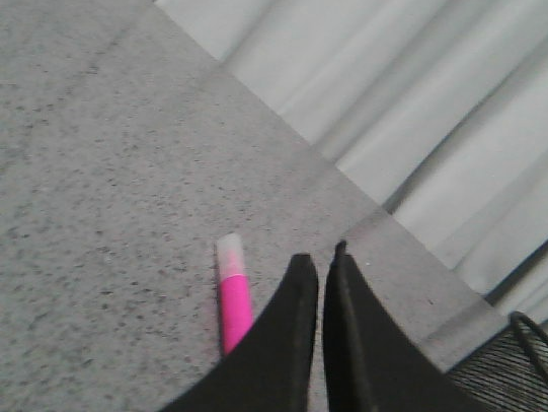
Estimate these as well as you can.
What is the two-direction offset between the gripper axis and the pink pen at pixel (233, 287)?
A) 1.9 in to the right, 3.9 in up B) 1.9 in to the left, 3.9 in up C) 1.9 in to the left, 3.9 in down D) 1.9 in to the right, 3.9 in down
C
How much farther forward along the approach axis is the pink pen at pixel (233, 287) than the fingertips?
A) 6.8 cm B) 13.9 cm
B
